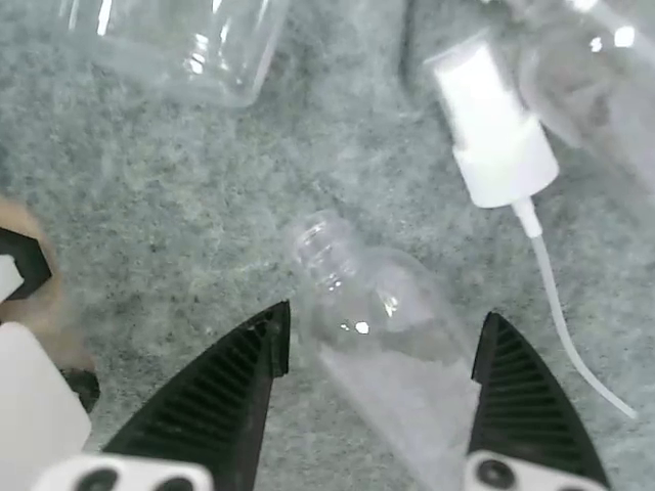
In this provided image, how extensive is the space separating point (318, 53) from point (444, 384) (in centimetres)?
12.2

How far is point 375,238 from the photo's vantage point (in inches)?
5.75

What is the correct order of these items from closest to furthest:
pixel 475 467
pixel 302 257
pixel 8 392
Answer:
pixel 475 467, pixel 8 392, pixel 302 257

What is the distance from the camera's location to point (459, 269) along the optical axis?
0.152 meters

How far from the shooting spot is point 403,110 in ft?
0.421

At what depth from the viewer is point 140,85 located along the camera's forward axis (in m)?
0.125

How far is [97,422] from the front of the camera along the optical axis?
0.572ft

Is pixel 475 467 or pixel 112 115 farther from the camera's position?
pixel 112 115

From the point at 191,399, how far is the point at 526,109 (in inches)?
4.12

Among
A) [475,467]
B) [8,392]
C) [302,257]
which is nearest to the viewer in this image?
[475,467]

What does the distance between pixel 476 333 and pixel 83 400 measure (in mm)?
137

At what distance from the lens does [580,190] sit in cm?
14.2

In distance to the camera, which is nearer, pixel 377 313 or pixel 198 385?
pixel 198 385

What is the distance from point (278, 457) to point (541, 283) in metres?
0.121

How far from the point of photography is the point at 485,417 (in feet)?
0.292

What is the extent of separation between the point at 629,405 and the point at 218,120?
7.21 inches

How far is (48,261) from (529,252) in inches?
6.05

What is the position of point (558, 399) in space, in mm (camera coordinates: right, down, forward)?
(45, 31, 95)

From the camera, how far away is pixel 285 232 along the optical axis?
0.144 metres

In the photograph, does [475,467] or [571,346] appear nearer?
[475,467]

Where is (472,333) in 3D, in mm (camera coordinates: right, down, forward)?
(48, 31, 163)

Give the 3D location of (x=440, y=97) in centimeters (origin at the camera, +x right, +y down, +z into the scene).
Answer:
(2.7, -3.9, 12.1)

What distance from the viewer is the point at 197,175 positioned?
0.136 meters
